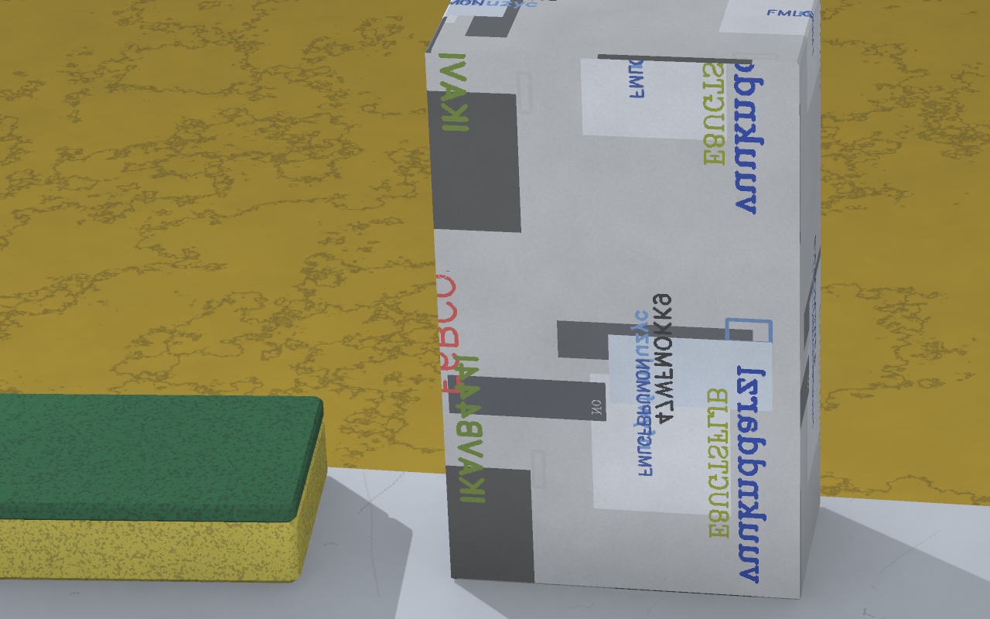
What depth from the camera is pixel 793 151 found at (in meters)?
1.044

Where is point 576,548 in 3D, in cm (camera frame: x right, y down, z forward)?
(2.4, 7.0, 111.4)

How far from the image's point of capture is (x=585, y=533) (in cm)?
111.1

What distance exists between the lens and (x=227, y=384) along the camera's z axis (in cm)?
280.4

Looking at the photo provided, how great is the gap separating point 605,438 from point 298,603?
0.105 meters

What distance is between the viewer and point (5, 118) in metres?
3.258

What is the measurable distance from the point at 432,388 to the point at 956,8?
83.2 centimetres

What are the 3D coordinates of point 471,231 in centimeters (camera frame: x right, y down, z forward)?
(-0.7, -2.2, 107.3)

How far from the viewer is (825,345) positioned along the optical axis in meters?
2.824

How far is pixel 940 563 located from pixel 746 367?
97mm

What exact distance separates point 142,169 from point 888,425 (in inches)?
29.62

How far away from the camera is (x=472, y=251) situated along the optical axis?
1076 millimetres

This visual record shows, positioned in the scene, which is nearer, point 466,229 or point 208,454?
point 466,229

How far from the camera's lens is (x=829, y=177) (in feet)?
10.132

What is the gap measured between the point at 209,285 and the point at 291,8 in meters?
0.567

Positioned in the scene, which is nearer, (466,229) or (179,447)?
(466,229)

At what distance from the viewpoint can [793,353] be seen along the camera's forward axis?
107.2cm

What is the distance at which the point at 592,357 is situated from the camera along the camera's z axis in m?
1.084

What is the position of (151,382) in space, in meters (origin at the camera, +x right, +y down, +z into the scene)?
(-0.255, 0.054, 2.811)

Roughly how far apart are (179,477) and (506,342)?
0.378ft
